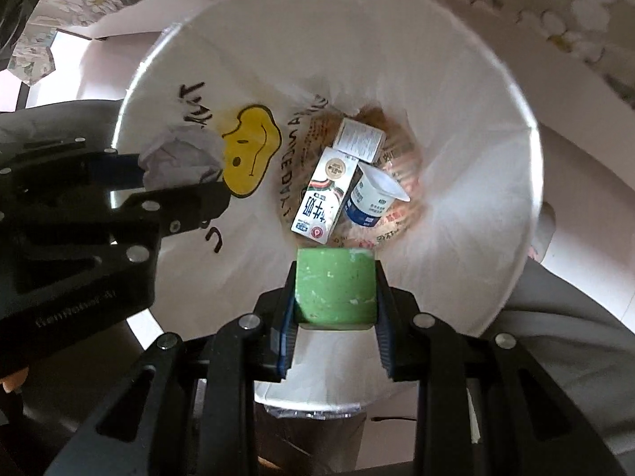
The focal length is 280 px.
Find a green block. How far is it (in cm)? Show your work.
Position in the image: (334, 279)
Opposite edges: (295, 288), (375, 288)
Span in the image = 375 − 295 = 80 px
Physical span ≈ 2.9 cm
Depth = focal length × physical span ÷ span in the image = 280 × 2.9 ÷ 80 = 10.2 cm
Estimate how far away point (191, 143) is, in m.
0.107
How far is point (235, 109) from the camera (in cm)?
22.4
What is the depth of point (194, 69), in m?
0.157
